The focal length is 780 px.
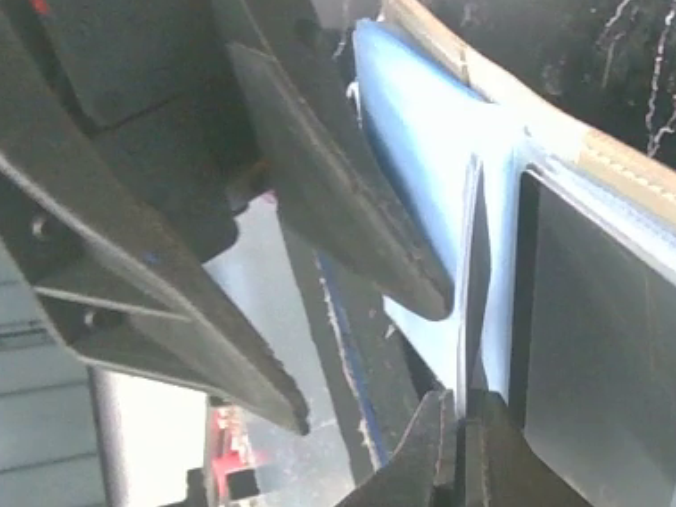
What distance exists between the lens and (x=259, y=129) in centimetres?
22.4

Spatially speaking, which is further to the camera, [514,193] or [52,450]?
[52,450]

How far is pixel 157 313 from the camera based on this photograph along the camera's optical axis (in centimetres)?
19.2

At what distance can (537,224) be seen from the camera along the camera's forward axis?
14.5 centimetres

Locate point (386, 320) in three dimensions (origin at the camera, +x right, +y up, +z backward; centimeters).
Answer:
(2.4, -3.2, -36.5)

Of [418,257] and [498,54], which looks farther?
[498,54]

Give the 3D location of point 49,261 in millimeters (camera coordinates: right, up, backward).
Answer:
(-70, -2, -208)

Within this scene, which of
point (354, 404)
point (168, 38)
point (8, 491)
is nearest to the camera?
point (168, 38)

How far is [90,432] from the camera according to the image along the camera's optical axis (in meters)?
2.348

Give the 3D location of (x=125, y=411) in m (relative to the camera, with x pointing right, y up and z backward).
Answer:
(-0.611, -0.469, -2.392)

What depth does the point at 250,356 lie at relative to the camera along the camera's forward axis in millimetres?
178

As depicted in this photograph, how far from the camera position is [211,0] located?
216 mm

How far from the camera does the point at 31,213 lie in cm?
20.3

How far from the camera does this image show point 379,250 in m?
0.202

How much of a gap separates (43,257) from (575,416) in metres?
0.136

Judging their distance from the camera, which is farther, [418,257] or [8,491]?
[8,491]

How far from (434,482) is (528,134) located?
0.076 m

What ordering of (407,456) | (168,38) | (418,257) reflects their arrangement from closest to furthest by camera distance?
(407,456), (418,257), (168,38)

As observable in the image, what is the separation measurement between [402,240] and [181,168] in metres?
0.072

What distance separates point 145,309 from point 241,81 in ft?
0.221

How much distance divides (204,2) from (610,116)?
110 mm

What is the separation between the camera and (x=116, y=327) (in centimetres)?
22.2

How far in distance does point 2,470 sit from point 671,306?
2432mm
